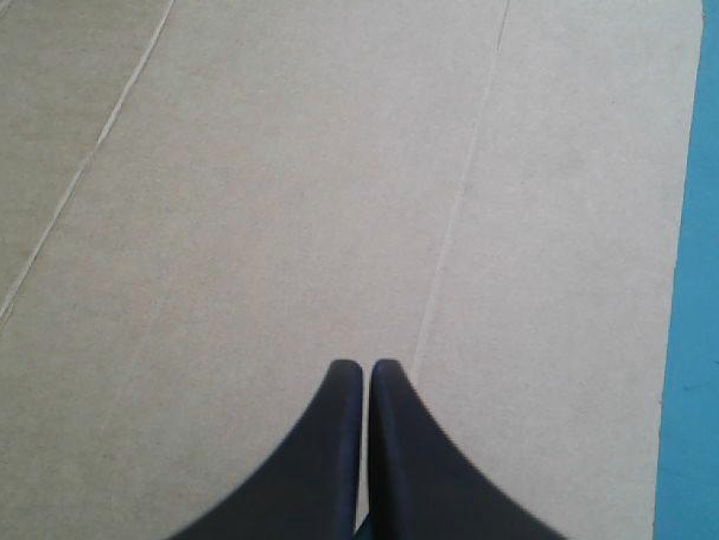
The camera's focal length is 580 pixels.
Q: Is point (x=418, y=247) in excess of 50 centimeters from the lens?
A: no
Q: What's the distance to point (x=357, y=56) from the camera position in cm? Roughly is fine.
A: approx. 31 centimeters
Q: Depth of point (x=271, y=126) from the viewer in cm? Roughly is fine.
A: approx. 30 centimeters
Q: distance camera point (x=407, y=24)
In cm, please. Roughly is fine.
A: approx. 32 centimeters
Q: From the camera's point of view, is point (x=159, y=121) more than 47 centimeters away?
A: no
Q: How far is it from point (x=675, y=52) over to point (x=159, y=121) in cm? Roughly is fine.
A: approx. 27 centimeters
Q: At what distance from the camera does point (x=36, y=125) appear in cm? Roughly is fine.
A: approx. 30 centimeters
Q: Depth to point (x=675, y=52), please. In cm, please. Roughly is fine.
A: approx. 30 centimeters
